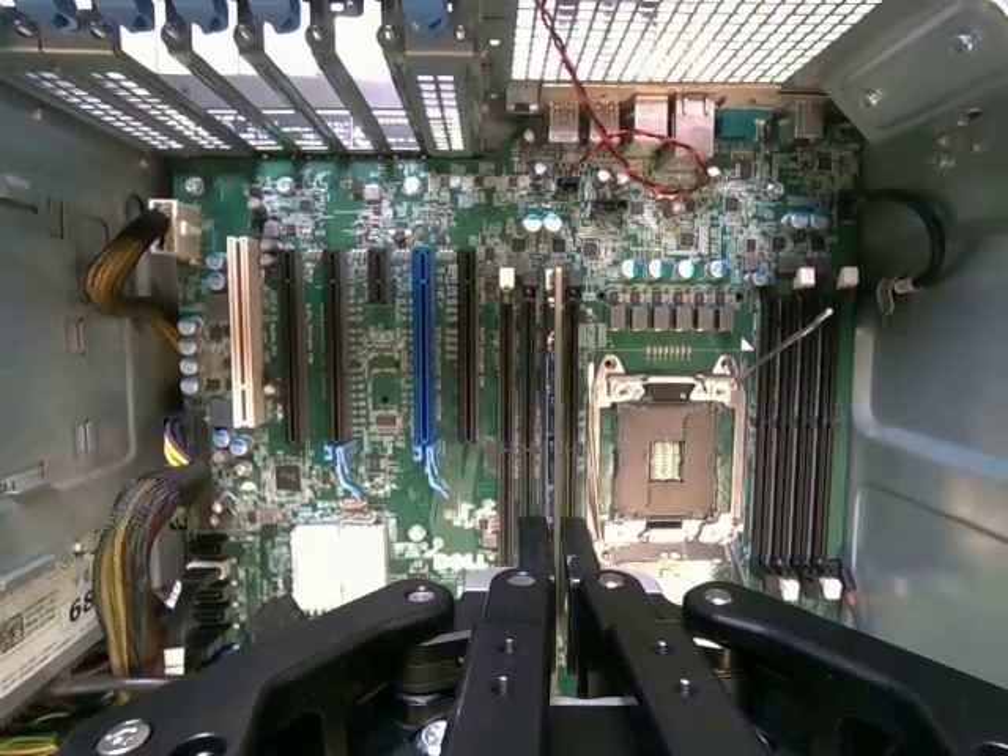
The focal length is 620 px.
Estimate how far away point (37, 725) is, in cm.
23.9
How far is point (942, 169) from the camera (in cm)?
23.8
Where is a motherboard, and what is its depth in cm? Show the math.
Pixel: (438, 350)
Endpoints: (182, 388), (848, 344)
Apparent size = sqrt((848 - 182)^2 + (388 - 344)^2) = 667 px
Real size ≈ 31.6 cm
Depth = focal length * real size / apparent size = 620 * 31.6 / 667 = 29.4 cm
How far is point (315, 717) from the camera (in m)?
0.092
